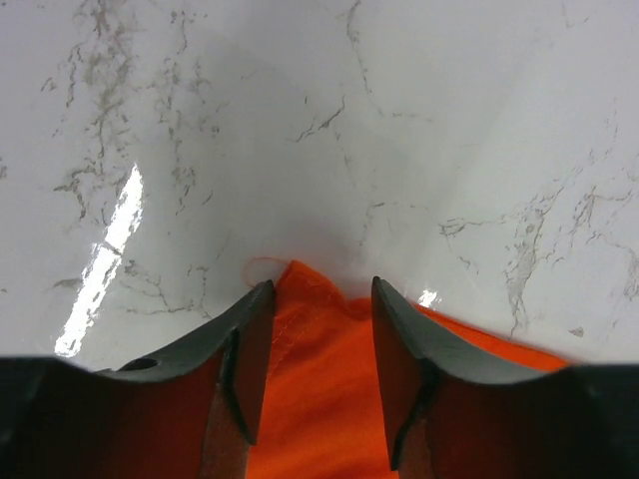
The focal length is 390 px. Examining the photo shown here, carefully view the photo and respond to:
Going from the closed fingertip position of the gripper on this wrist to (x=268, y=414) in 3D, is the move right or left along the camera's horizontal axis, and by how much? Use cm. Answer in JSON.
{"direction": "left", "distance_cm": 2.3}

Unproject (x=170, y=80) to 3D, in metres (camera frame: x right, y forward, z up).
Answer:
(-0.048, 0.121, 0.050)

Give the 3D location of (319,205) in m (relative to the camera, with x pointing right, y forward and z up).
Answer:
(-0.002, 0.148, 0.014)

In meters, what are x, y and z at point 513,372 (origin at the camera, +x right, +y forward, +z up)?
(0.032, 0.067, -0.023)

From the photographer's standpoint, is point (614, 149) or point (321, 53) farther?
point (614, 149)

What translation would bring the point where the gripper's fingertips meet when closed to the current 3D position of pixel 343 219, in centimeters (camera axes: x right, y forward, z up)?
(0.9, 0.4, 2.7)

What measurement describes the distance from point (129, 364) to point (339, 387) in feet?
0.386

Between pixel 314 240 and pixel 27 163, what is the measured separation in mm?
96

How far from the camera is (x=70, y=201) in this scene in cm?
12.4

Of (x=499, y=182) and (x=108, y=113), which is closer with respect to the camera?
(x=108, y=113)

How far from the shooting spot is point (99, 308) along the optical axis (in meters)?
0.136

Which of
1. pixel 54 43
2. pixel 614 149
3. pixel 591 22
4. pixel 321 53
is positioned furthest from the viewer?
pixel 614 149

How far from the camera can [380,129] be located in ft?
0.480

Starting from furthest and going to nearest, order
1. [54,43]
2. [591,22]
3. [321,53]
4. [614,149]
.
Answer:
[614,149] → [591,22] → [321,53] → [54,43]

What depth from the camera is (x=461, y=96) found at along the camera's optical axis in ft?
0.498

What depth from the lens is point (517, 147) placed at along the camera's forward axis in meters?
0.166

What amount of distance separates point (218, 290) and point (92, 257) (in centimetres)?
4.4

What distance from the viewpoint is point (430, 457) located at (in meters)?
0.071

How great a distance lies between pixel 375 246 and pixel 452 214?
0.037 metres

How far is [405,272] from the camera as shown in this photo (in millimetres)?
169

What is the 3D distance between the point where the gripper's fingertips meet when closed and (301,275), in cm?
1.0

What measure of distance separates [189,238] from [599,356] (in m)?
0.238

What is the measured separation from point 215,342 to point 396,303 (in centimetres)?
5.4

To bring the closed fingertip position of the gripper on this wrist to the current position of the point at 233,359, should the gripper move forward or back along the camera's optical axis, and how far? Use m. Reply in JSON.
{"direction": "back", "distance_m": 0.063}

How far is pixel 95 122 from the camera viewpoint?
0.119 m

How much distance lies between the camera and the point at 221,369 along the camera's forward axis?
0.077m
